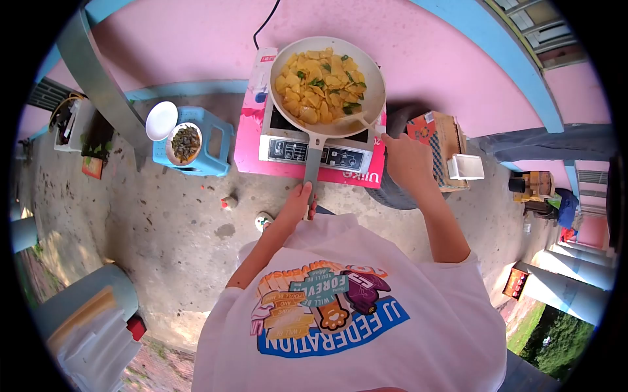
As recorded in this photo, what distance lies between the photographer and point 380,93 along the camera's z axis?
0.512 metres

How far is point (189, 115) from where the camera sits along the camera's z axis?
75.4 cm

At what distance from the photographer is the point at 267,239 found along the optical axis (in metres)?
0.383

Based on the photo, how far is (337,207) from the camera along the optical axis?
1476 mm

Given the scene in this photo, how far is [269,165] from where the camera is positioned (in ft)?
2.147

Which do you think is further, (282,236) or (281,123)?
(281,123)

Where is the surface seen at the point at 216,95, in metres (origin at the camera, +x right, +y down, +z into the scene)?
(-0.714, -0.767, 1.176)

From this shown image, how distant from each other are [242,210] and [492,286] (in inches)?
143.52

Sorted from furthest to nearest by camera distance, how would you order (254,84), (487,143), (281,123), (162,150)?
(487,143), (162,150), (254,84), (281,123)

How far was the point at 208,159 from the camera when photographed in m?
0.967

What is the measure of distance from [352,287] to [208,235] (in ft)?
4.535

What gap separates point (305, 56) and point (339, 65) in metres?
0.113

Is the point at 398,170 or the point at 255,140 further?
the point at 255,140

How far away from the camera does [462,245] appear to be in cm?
27.6

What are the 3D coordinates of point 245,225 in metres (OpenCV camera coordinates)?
(-0.503, 0.166, 1.361)

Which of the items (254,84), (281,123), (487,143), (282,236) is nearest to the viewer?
(282,236)

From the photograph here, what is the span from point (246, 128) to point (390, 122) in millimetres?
766

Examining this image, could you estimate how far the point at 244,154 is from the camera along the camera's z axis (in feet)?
2.113

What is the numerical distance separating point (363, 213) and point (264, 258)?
1.232m

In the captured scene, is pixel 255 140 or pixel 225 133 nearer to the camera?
pixel 255 140

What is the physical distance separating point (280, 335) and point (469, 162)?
1.022 m

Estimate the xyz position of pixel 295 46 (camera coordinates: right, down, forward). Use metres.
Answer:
(-0.059, -0.450, 0.453)

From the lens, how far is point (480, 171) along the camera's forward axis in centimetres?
75.9
